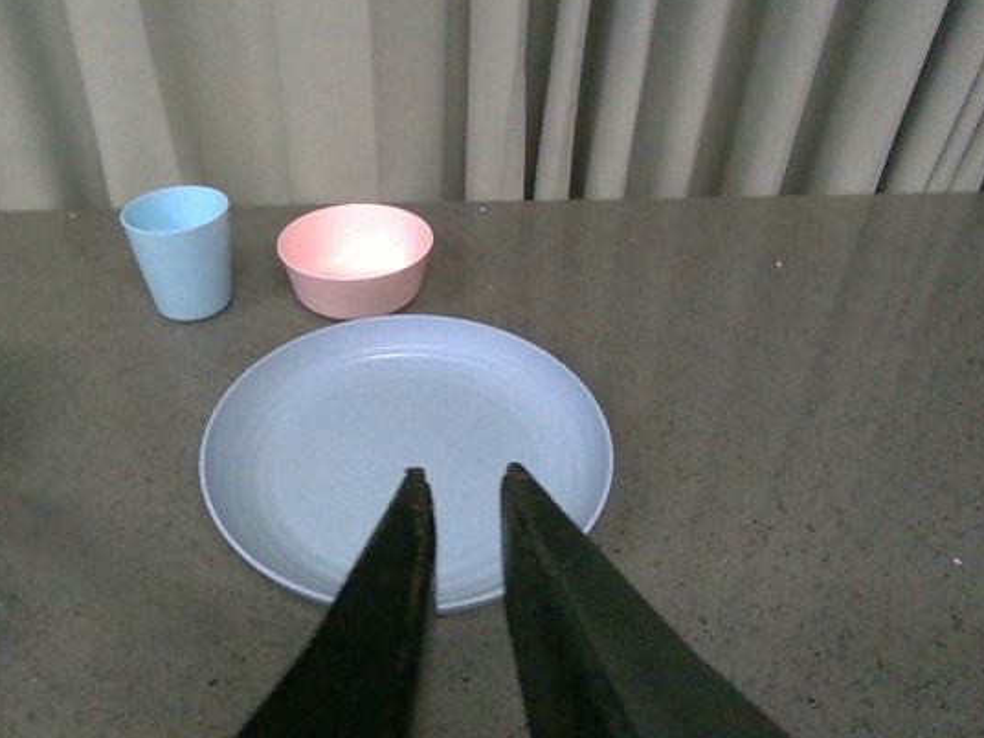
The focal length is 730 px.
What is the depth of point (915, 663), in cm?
31.3
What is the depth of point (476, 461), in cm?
40.8
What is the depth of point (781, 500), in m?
0.391
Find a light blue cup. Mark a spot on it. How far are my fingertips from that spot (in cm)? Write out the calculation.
Where the fingertips would meet: at (461, 485), depth ≈ 10.0 cm
Light blue cup: at (197, 283), depth ≈ 52.5 cm
Ahead = object depth - fingertip depth = 52.5 - 10.0 = 42.5 cm
Right of the fingertips ≈ -15.7 cm
Down from the fingertips ≈ -4.9 cm
Straight-line distance = sqrt(ahead^2 + right^2 + down^2) = sqrt(42.5^2 + (-15.7)^2 + (-4.9)^2) = 45.6 cm
